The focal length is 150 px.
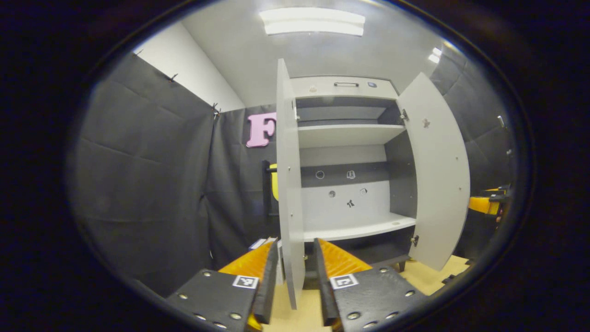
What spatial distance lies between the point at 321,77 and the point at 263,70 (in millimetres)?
1915

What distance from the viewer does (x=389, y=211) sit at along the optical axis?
55.6 cm

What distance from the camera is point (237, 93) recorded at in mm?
2161

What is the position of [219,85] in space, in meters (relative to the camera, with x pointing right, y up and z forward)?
(-1.063, 1.377, 1.641)

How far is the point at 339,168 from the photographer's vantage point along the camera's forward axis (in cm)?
60.8

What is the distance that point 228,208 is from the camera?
0.907m

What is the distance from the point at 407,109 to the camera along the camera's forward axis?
14.12 inches

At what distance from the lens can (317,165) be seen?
2.026 ft

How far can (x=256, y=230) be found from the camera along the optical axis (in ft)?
2.863

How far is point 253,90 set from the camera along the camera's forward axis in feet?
7.082

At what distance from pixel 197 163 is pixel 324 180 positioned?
89.7 cm

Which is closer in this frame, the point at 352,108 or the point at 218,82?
the point at 352,108

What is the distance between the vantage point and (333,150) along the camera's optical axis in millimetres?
621

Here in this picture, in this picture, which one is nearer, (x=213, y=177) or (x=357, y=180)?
(x=357, y=180)

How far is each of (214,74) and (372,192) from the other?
2.433 m

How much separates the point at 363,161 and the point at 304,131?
0.343m

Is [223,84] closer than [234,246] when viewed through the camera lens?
No

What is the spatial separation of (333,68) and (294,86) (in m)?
1.719

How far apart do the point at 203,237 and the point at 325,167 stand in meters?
0.985

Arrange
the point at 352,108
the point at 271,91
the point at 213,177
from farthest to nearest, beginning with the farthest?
the point at 271,91 > the point at 213,177 > the point at 352,108

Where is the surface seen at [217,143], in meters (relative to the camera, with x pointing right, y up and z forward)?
(-0.570, 0.221, 1.011)

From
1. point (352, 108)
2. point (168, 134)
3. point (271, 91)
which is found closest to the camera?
point (352, 108)

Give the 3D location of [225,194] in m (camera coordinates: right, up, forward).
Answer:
(-0.460, -0.200, 0.929)
